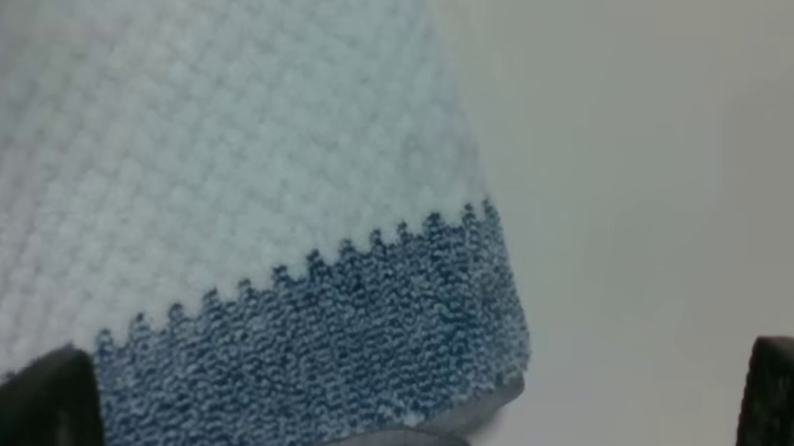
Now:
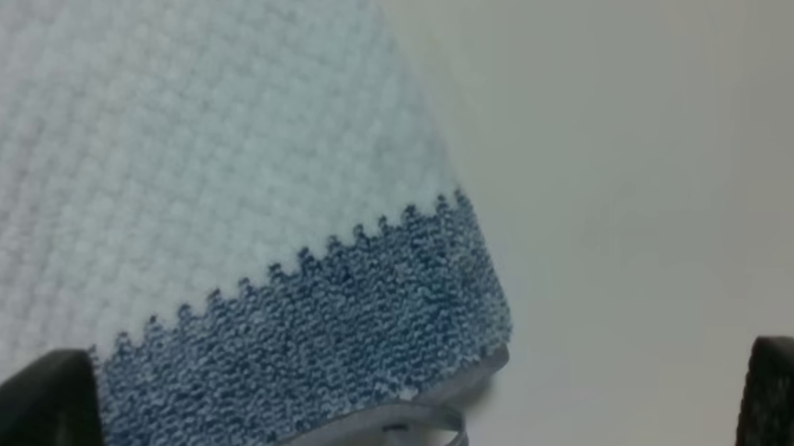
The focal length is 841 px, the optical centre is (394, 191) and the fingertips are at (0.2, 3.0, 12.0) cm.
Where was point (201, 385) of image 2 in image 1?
[187, 396]
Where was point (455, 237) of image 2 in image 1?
[479, 251]
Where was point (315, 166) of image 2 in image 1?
[335, 160]
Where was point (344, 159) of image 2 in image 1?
[367, 156]
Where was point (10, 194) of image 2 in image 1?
out of view
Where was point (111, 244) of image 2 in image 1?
[100, 229]
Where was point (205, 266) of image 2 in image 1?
[204, 262]
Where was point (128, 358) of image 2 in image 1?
[108, 358]
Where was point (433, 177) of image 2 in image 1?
[461, 184]
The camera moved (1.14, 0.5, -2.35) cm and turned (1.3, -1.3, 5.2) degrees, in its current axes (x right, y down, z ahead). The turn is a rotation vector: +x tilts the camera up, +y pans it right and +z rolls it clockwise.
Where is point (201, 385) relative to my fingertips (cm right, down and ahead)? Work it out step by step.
Match in image 1: (187, 396)
Lens distortion: small
Without the rotation = (187, 396) rotated by (-1.3, 1.3, -5.2) degrees = (226, 432)
Shift in y = 432 - 385 = 47 px
Pixels from centre = 432 - 191 = 241 px
Depth = (focal length * move down - pixels from centre * move ahead) / shift = (841 * 0.5 - 241 * (-2.35)) / 47 = (420.5 - (-566.35)) / 47 = 986.85 / 47 = 21.0 cm
Right of the camera = (x - centre x) * depth / focal length = (201 - 394) * 21.0 / 841 = -4.8 cm
Down from the camera = (y - centre y) * depth / focal length = (385 - 191) * 21.0 / 841 = 4.8 cm
Offset = (right, down, depth) - fingertips = (-4.8, 4.8, 21.0) - (0.2, 3.0, 12.0) = (-5.0, 1.8, 9.0) cm
Between the fingers? no
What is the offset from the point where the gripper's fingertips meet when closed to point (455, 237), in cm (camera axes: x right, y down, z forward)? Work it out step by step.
Match in image 1: (479, 251)
Lens distortion: small
Without the rotation = (479, 251) rotated by (-1.3, 1.3, -5.2) degrees = (504, 262)
Shift in x = 504 - 455 = 49 px
Pixels from centre = 504 - 394 = 110 px
Depth = (focal length * move right - pixels from centre * move ahead) / shift = (841 * 1.14 - 110 * (-2.35)) / 49 = (958.74 - (-258.5)) / 49 = 1217.24 / 49 = 24.8 cm
Right of the camera = (x - centre x) * depth / focal length = (455 - 394) * 24.8 / 841 = 1.8 cm
Down from the camera = (y - centre y) * depth / focal length = (237 - 191) * 24.8 / 841 = 1.4 cm
Offset = (right, down, depth) - fingertips = (1.8, 1.4, 24.8) - (0.2, 3.0, 12.0) = (1.6, -1.6, 12.8) cm
Between the fingers? no
